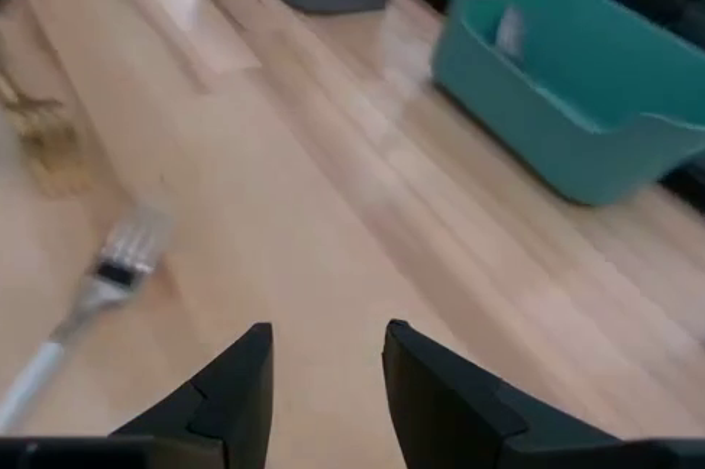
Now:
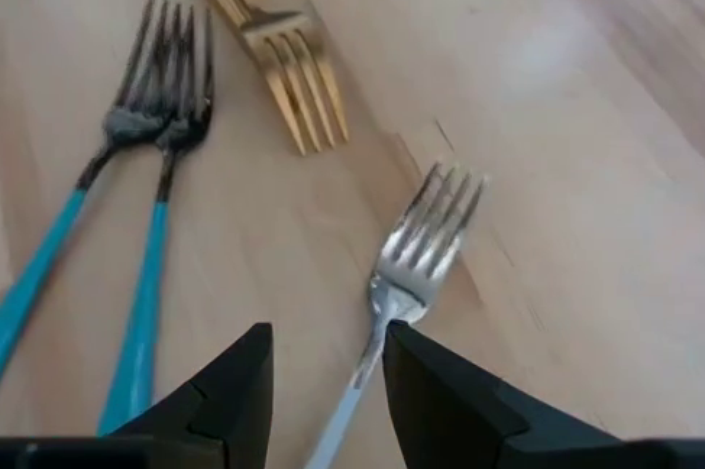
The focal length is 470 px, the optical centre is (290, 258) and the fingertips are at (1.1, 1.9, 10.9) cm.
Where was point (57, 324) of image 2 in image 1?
out of view
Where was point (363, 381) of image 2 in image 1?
[66, 338]
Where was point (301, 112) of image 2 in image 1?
[52, 170]
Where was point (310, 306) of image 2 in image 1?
[34, 298]
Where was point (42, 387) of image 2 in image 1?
out of view
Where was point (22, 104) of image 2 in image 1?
out of view
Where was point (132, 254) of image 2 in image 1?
out of view
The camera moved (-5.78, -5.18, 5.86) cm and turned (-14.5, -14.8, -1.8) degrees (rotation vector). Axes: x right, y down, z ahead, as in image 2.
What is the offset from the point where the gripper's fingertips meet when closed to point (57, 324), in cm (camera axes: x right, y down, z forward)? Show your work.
Same point in image 1: out of view, so can't triangulate
Depth by eye ≈ 14.2 cm
Right of the camera = (x − centre x) × depth ÷ focal length = (57 − 290) × 14.2 ÷ 470 = -7.0 cm
Down from the camera = (y − centre y) × depth ÷ focal length = (324 − 258) × 14.2 ÷ 470 = 2.0 cm
Offset = (right, down, depth) − fingertips = (-7.0, 2.0, 14.2) − (1.1, 1.9, 10.9) = (-8.1, 0.1, 3.3) cm
Between the fingers? no
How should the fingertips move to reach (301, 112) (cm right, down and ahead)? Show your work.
Same point in image 1: (52, 170)
Lens distortion: small
Without the rotation = (52, 170) rotated by (14.5, 14.8, 1.8) degrees = (182, 46)
Parallax in x = 182 − 301 = -119 px
Pixels from centre = 182 − 290 = -108 px
Depth = (focal length × move right − pixels from centre × move ahead) ÷ parallax = (470 × (-5.78) − (-108) × 5.86) ÷ (-119) = (-2716.6 − (-632.88)) ÷ (-119) = -2083.72 ÷ (-119) = 17.5 cm
Right of the camera = (x − centre x) × depth ÷ focal length = (301 − 290) × 17.5 ÷ 470 = 0.4 cm
Down from the camera = (y − centre y) × depth ÷ focal length = (112 − 258) × 17.5 ÷ 470 = -5.4 cm
Offset = (right, down, depth) − fingertips = (0.4, -5.4, 17.5) − (1.1, 1.9, 10.9) = (-0.7, -7.3, 6.6) cm
Between the fingers? no
